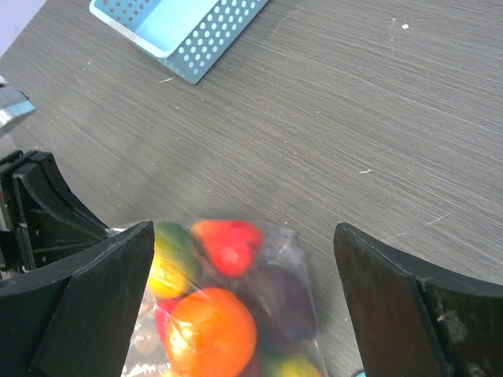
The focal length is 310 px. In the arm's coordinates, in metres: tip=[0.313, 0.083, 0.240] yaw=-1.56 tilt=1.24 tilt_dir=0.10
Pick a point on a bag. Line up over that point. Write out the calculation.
Bag: at (228, 309)
Going straight down, the gripper lands at: (294, 271)
Offset right in the image ≈ -0.049 m
Offset up in the image ≈ -0.038 m
Image right, in the arm's axes = (cos(yaw), sin(yaw)) = (cos(-1.56), sin(-1.56)) = (0.011, -1.000)
Image up, in the arm's axes = (-sin(yaw), cos(yaw)) = (1.000, 0.011)
Move = offset right × image right + offset up × image up = -0.049 × (0.011, -1.000) + (-0.038) × (1.000, 0.011) = (-0.039, 0.049) m
Goal = tip + move = (0.313, 0.083) + (-0.039, 0.049) = (0.274, 0.132) m
Distance to move = √((-0.039)² + 0.049²) = 0.063 m
Lined up before moving (within 0.02 m)? 0.063 ≥ 0.02, so no
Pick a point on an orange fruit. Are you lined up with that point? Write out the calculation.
Orange fruit: at (210, 327)
Going straight down, the gripper lands at: (294, 271)
Offset right in the image ≈ -0.061 m
Offset up in the image ≈ -0.052 m
Image right, in the arm's axes = (cos(yaw), sin(yaw)) = (cos(-1.56), sin(-1.56)) = (0.011, -1.000)
Image up, in the arm's axes = (-sin(yaw), cos(yaw)) = (1.000, 0.011)
Move = offset right × image right + offset up × image up = -0.061 × (0.011, -1.000) + (-0.052) × (1.000, 0.011) = (-0.053, 0.060) m
Goal = tip + move = (0.313, 0.083) + (-0.053, 0.060) = (0.260, 0.143) m
Distance to move = √((-0.053)² + 0.060²) = 0.080 m
Lined up (within 0.02 m)? 0.080 ≥ 0.02, so no
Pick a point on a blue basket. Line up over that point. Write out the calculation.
Blue basket: at (194, 35)
Going straight down, the gripper lands at: (294, 271)
Offset right in the image ≈ -0.111 m
Offset up in the image ≈ 0.305 m
Image right, in the arm's axes = (cos(yaw), sin(yaw)) = (cos(-1.56), sin(-1.56)) = (0.011, -1.000)
Image up, in the arm's axes = (-sin(yaw), cos(yaw)) = (1.000, 0.011)
Move = offset right × image right + offset up × image up = -0.111 × (0.011, -1.000) + 0.305 × (1.000, 0.011) = (0.304, 0.114) m
Goal = tip + move = (0.313, 0.083) + (0.304, 0.114) = (0.617, 0.197) m
Distance to move = √(0.304² + 0.114²) = 0.325 m
Lined up before moving (within 0.02 m)? 0.325 ≥ 0.02, so no
